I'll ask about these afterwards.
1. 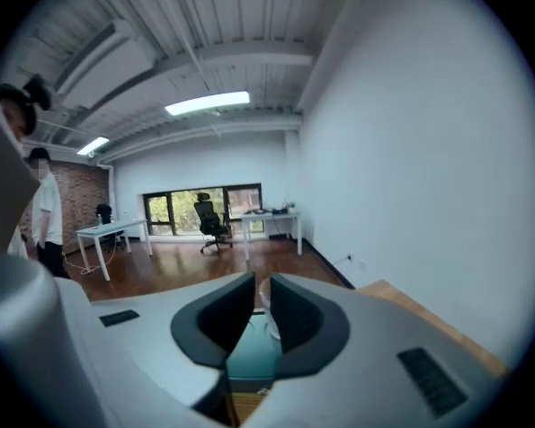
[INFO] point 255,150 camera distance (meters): 2.95
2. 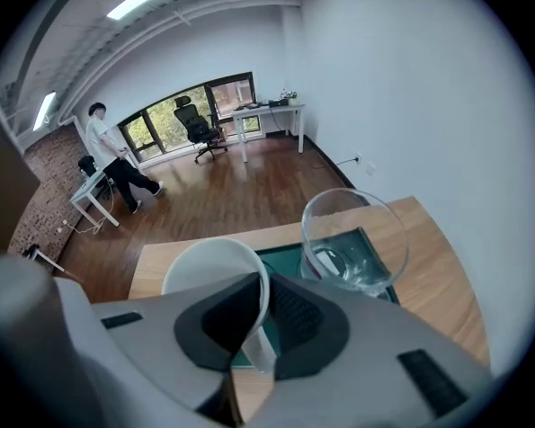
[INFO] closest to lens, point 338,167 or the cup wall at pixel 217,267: cup wall at pixel 217,267
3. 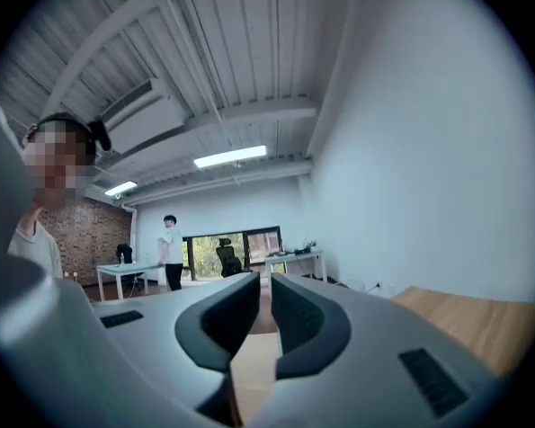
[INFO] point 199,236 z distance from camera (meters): 3.40
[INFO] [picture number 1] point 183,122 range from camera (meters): 2.20
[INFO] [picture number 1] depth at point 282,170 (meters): 3.08
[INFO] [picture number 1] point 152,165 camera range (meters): 2.87
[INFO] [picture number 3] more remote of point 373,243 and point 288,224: point 288,224
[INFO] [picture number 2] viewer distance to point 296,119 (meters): 2.06
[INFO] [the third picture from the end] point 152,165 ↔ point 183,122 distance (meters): 1.64
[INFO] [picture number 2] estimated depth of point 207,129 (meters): 1.98
